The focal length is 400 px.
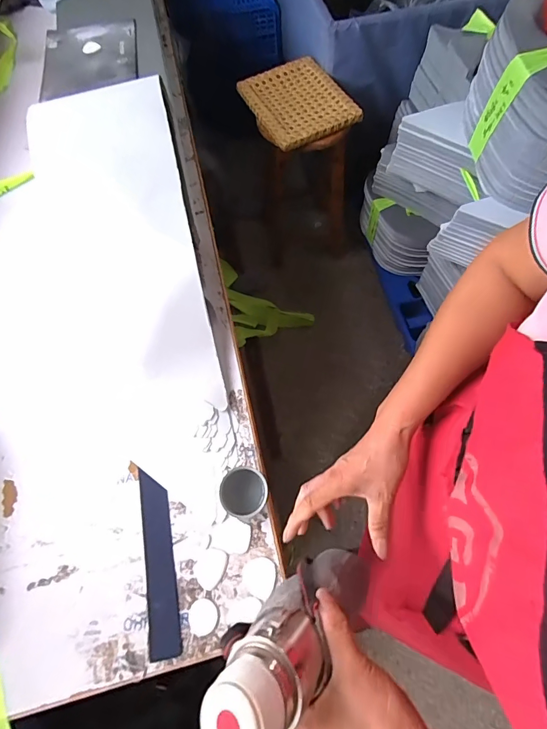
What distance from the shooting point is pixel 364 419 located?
1427 mm

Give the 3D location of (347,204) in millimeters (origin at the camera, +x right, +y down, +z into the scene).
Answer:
(300, -653, 1515)

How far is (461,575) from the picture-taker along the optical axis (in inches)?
12.37

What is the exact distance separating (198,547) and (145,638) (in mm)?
115

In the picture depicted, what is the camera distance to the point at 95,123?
681 millimetres

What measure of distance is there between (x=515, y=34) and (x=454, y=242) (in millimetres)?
403

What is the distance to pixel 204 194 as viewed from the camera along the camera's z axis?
0.781 metres

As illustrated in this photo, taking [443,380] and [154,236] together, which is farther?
[154,236]

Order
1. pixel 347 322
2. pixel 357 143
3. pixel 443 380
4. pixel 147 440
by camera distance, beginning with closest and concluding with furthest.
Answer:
pixel 443 380, pixel 147 440, pixel 357 143, pixel 347 322

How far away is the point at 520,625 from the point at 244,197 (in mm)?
1556

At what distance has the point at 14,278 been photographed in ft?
2.409

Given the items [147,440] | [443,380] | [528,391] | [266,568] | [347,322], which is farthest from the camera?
[347,322]

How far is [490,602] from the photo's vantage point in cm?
28.1

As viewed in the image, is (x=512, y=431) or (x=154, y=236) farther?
(x=154, y=236)

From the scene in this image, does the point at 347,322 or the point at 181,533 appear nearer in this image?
the point at 181,533

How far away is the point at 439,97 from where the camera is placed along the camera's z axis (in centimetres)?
102.4

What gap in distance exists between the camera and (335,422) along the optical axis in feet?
4.658

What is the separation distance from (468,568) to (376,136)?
52.73 inches

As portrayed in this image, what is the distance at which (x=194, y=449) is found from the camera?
61.3 cm

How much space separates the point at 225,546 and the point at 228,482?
3.65 inches

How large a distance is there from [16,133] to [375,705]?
134.9cm

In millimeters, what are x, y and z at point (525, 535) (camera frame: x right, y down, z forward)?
(162, 107, 266)

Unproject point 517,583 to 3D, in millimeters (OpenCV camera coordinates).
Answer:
(155, 135, 267)
